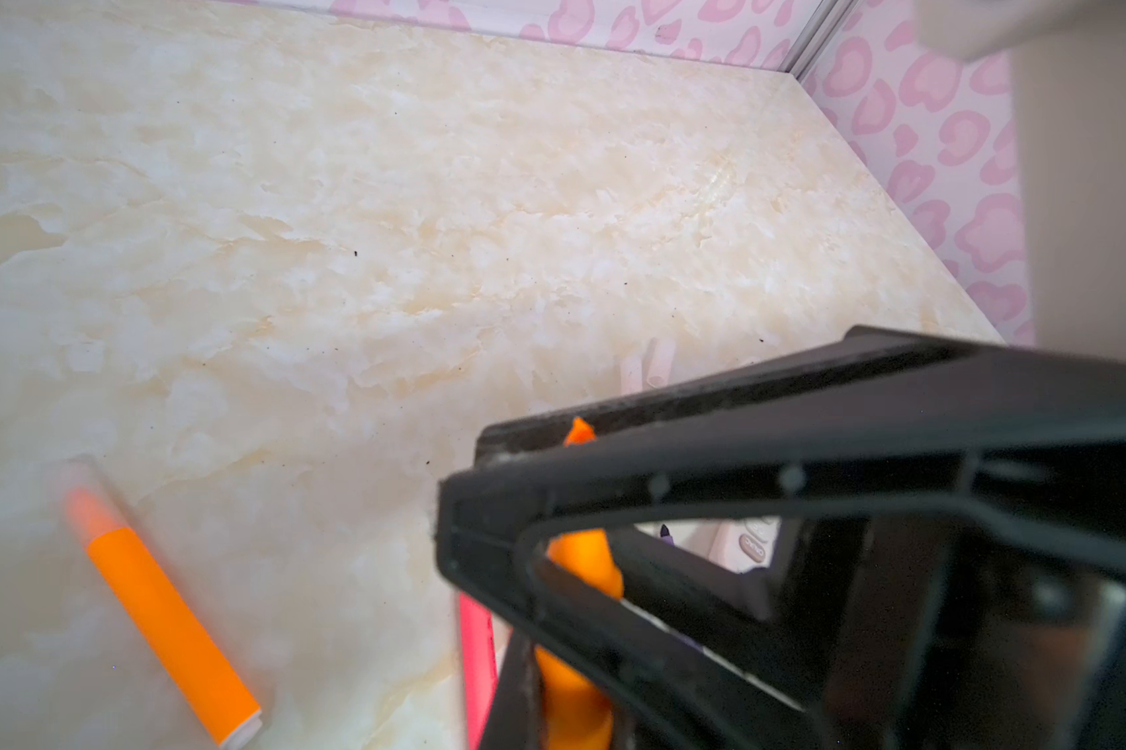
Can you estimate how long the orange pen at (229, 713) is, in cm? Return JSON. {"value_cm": 14.1}
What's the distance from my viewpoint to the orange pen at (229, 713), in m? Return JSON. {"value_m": 0.172}
